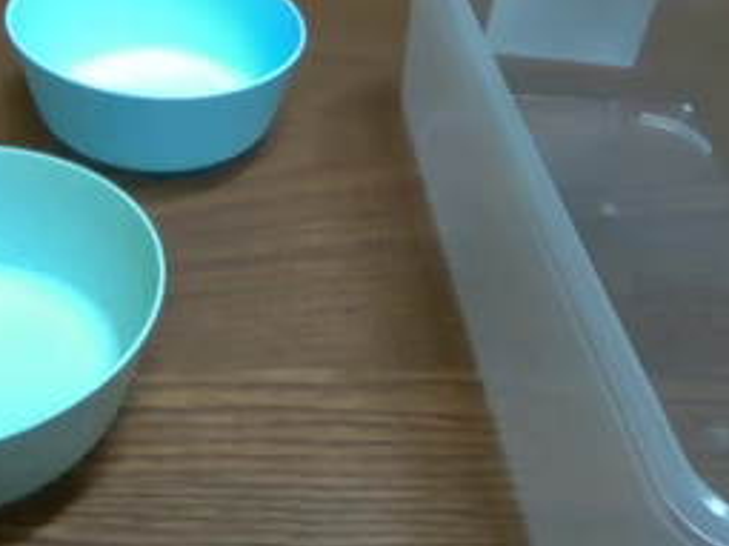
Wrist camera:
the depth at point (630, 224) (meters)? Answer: Its depth is about 0.399 metres.
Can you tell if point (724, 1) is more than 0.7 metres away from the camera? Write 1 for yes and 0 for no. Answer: 0
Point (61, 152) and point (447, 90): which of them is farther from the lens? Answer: My answer is point (61, 152).
